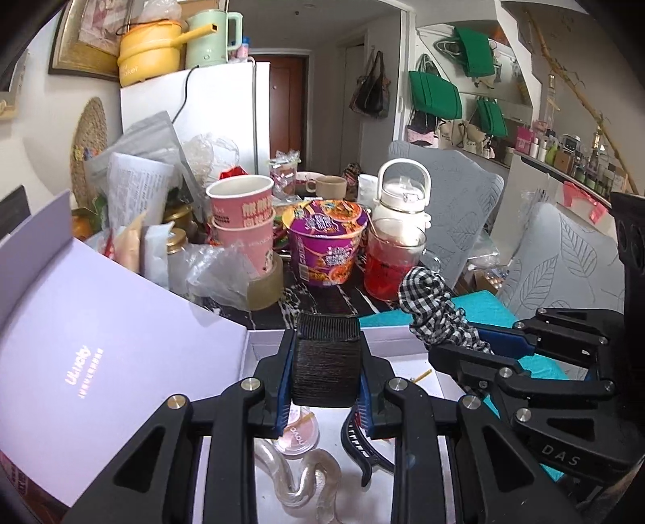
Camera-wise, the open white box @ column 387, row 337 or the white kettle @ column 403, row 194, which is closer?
open white box
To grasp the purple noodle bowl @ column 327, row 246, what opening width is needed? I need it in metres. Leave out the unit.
0.107
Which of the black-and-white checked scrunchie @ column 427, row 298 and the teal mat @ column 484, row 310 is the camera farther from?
teal mat
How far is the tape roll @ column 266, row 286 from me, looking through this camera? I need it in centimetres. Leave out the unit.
35.5
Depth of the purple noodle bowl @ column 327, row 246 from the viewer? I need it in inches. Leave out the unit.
13.8
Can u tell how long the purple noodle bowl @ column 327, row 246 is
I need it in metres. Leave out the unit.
0.155
